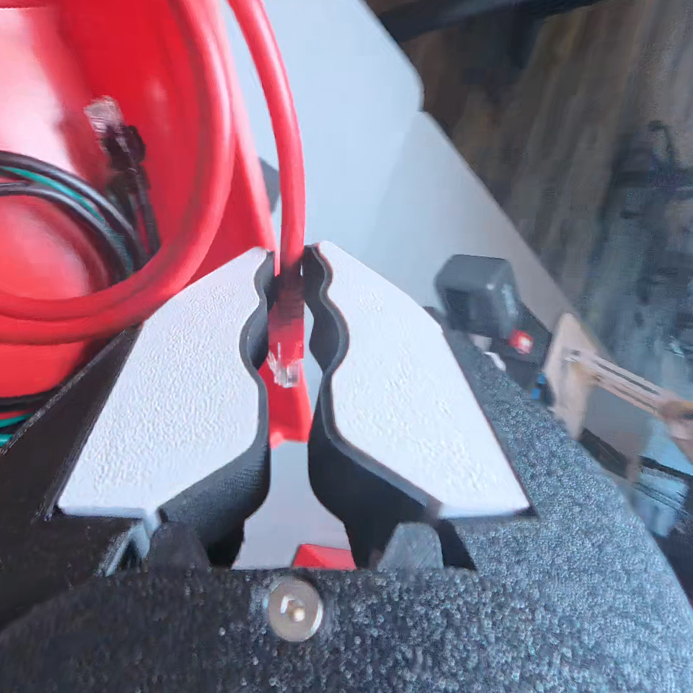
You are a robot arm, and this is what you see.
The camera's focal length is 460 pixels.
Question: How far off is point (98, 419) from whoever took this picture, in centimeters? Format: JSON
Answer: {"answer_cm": 7.4}

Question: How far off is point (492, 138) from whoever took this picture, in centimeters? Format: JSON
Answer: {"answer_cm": 179.2}

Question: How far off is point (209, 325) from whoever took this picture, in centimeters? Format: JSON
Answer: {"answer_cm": 9.4}

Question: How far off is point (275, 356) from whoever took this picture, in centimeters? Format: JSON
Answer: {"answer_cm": 13.9}

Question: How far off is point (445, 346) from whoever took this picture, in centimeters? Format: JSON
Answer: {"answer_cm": 9.5}

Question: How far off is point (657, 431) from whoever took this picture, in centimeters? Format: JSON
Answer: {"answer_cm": 248.8}

